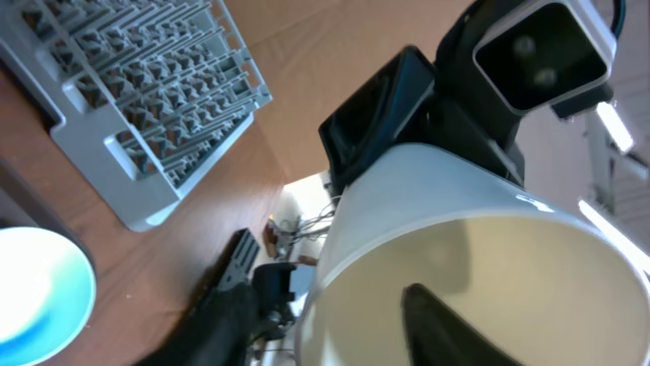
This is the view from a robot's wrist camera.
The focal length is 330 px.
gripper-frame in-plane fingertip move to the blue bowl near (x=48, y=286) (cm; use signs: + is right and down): -28.6, 17.0
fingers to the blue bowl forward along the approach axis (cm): 18.3
